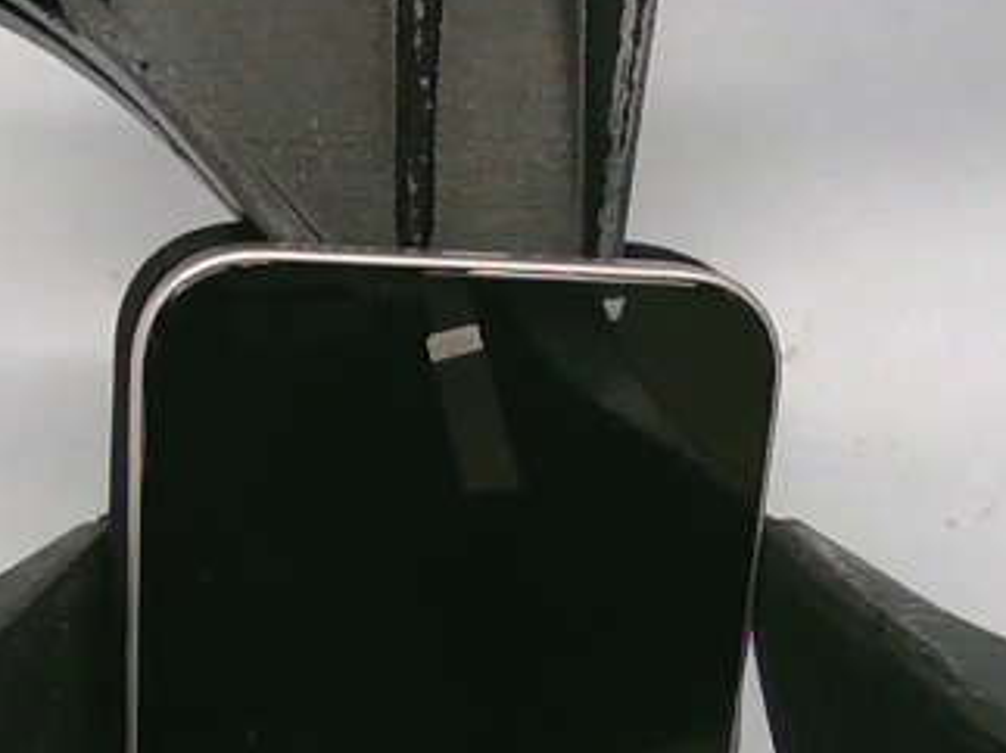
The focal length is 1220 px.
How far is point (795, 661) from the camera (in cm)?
12.6
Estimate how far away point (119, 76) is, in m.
0.134
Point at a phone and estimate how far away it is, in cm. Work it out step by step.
Position in the image: (437, 499)
Edges: (124, 678), (737, 708)
Apparent span = √((737 - 124)² + (708 - 678)²) = 614 px
True span ≈ 6.9 cm
Distance = focal length · true span / apparent span = 1220 · 6.9 / 614 = 13.7 cm
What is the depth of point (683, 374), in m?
0.137
